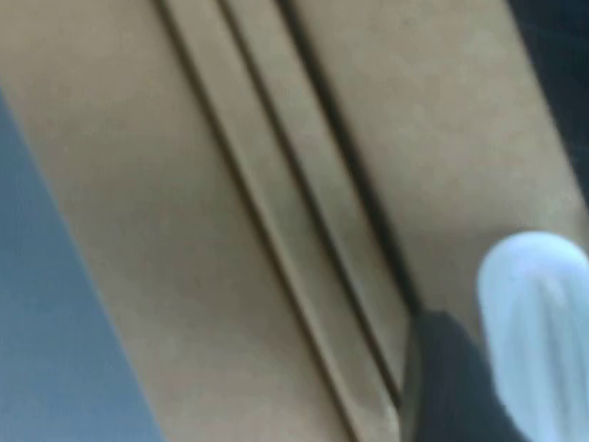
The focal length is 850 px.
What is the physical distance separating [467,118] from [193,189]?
39mm

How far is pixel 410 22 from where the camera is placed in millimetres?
115

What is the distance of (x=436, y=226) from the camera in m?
0.12

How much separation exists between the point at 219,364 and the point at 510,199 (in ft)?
0.15

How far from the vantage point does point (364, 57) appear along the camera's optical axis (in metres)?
0.12

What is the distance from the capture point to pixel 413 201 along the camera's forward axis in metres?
0.12

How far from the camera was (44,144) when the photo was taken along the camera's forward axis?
0.391ft

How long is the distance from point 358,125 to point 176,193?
1.06 inches

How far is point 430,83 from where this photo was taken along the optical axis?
0.12m

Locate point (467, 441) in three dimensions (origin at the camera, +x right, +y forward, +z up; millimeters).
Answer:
(15, 78, -20)

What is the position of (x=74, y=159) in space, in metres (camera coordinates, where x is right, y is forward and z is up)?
(-0.031, 0.119, 0.009)

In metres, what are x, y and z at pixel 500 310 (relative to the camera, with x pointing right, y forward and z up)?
(0.028, 0.120, -0.012)

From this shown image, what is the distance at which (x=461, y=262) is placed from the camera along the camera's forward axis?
0.395 feet

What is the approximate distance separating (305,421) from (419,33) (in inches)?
2.23

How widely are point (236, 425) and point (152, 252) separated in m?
0.03

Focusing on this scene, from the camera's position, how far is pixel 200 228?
12.0 centimetres

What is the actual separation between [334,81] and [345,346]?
3.7 cm

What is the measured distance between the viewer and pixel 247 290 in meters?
0.12
